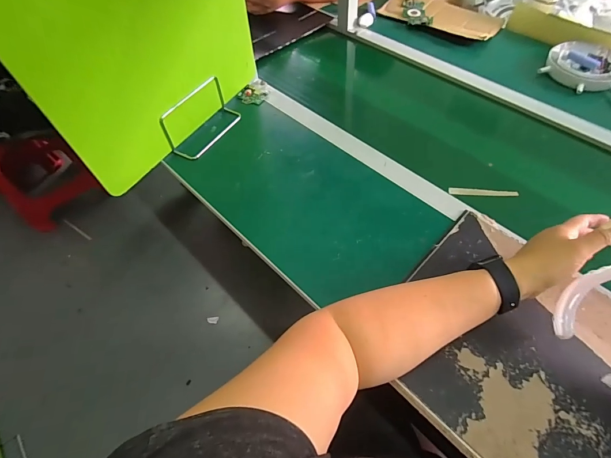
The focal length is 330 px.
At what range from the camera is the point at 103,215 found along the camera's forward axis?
144.4cm

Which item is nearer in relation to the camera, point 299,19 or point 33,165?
point 299,19

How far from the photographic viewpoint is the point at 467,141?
60.7cm

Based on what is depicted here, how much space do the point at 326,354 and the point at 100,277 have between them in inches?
51.63

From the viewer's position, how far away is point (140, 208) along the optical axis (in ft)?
4.726

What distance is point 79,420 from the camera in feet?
3.885

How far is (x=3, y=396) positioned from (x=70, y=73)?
1.205 m

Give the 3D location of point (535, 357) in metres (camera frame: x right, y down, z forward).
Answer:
(0.276, 0.153, 0.383)

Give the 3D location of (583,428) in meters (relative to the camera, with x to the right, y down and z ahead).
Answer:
(0.298, 0.214, 0.342)

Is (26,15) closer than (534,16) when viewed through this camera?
Yes

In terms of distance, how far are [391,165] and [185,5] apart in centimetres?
40.7

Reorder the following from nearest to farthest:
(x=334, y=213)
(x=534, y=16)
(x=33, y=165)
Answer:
(x=334, y=213) < (x=534, y=16) < (x=33, y=165)

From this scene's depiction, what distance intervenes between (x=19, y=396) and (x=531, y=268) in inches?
58.49

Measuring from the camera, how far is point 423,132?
0.638m

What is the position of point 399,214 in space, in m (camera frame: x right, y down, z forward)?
(0.151, -0.025, 0.519)

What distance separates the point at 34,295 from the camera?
4.198ft

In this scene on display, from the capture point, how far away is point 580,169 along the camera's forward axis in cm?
52.7

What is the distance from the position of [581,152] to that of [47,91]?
0.803 meters

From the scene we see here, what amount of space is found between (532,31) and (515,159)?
19.27 inches

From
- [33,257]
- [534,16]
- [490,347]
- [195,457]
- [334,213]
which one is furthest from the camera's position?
[33,257]

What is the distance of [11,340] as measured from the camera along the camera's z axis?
1210 millimetres

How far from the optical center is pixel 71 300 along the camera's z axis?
1.283 meters

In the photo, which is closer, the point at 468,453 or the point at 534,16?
the point at 468,453
